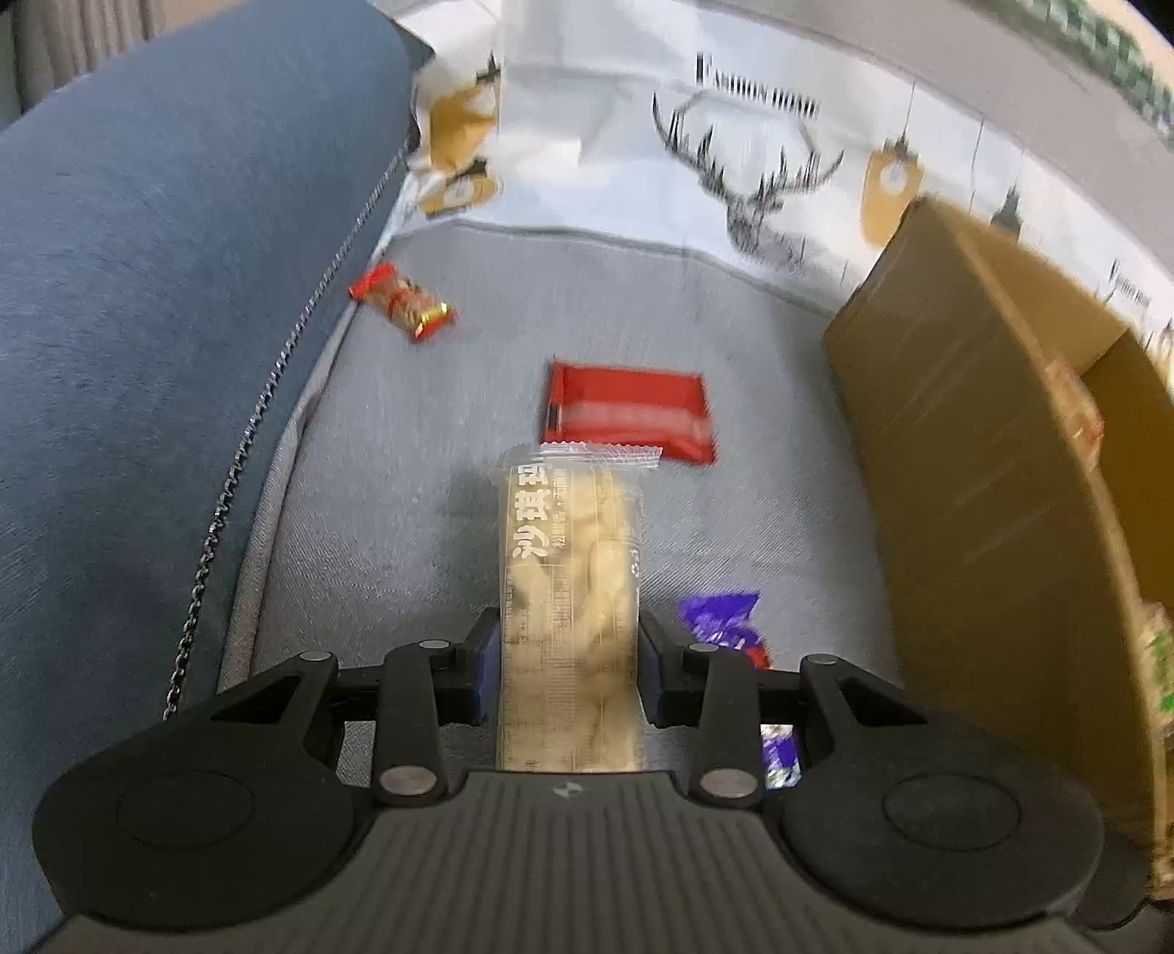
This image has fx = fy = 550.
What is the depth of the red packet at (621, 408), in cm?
27.2
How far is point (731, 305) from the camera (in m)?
0.319
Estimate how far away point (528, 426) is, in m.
0.254
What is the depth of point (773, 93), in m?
0.366
